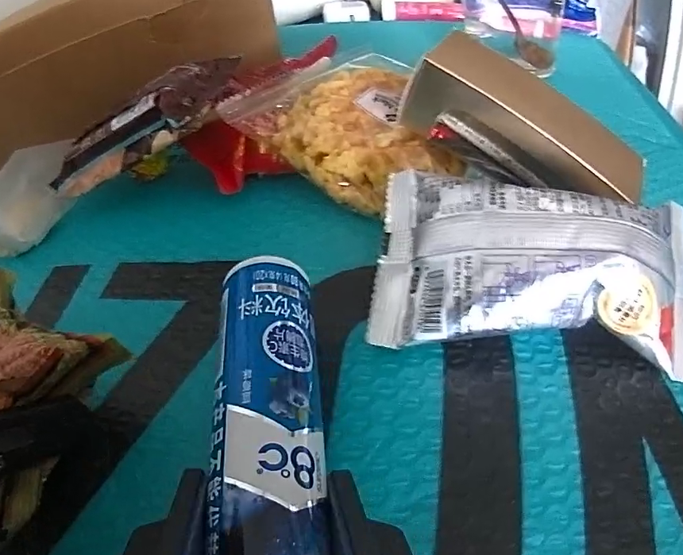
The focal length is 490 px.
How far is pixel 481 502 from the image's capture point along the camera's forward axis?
120mm

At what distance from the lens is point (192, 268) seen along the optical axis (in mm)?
199

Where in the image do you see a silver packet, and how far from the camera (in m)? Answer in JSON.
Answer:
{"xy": [531, 267], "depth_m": 0.140}

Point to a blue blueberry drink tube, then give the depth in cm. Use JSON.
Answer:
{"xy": [269, 371], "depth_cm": 11.4}

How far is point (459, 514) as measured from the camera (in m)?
0.12

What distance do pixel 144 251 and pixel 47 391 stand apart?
0.10 m

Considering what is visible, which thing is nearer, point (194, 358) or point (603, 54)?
point (194, 358)

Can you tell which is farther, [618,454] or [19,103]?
[19,103]

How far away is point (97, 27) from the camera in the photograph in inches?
16.52

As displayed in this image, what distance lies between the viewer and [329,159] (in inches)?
8.22

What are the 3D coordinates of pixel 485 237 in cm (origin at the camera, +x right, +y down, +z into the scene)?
(4.5, -1.3, 14.7)

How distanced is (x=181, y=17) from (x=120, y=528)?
0.916 ft

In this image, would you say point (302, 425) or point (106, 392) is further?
point (106, 392)

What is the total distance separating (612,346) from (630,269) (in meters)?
0.04

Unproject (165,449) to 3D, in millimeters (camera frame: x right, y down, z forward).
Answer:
(-54, 53, 138)

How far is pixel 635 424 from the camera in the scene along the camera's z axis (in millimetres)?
133

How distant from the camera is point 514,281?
0.14 m

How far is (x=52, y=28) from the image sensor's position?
0.39 meters

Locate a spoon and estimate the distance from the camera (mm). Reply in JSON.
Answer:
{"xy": [535, 54], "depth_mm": 325}

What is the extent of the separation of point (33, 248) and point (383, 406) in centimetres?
20.5

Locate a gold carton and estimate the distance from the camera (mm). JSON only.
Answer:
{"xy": [515, 117], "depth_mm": 168}
